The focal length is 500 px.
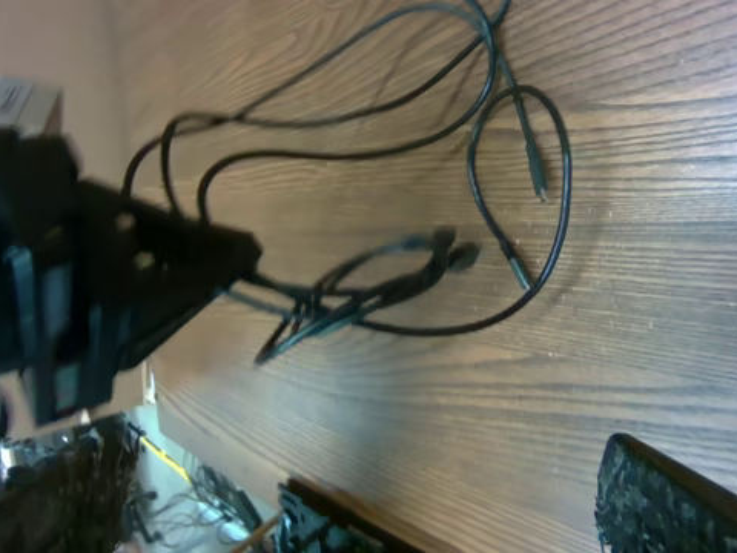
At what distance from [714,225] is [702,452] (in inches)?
5.12

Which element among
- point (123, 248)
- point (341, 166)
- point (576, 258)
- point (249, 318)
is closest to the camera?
point (123, 248)

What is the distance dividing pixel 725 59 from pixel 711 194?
0.223ft

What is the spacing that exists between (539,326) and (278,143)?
13.05 inches

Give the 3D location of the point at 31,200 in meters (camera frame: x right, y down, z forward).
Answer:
(-0.108, -0.024, 0.159)

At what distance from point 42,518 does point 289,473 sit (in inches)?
22.45

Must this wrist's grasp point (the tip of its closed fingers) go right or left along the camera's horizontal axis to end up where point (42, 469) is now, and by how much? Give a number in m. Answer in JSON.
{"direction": "left", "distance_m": 0.049}

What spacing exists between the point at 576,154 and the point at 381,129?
6.70 inches

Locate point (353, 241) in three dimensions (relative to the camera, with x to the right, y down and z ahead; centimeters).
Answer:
(-1.3, -3.2, 46.6)

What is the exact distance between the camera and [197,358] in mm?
747

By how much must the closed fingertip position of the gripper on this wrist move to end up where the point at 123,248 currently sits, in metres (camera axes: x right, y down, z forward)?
(-0.090, -0.045, 0.088)

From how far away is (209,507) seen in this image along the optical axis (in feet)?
9.771

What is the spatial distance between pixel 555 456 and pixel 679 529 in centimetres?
30.3

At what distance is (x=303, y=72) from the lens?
48.4 centimetres

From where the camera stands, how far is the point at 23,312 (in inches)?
6.24

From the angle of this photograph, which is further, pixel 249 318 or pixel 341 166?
pixel 249 318

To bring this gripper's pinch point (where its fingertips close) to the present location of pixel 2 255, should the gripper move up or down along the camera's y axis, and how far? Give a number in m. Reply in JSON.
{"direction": "up", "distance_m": 0.041}

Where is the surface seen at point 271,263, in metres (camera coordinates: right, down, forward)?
(-0.111, -0.015, 0.569)

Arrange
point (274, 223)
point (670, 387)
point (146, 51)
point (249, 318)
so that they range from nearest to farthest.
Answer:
point (670, 387)
point (274, 223)
point (249, 318)
point (146, 51)

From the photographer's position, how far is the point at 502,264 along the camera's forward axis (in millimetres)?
357

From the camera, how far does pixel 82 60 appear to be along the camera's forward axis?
0.789m

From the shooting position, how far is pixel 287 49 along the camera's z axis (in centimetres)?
49.7

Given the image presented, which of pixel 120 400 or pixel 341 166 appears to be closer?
pixel 341 166

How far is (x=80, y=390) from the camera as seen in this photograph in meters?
0.187

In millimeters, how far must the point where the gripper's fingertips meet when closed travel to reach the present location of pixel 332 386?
434

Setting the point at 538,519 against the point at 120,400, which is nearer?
the point at 538,519

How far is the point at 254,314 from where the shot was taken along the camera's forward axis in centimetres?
61.2
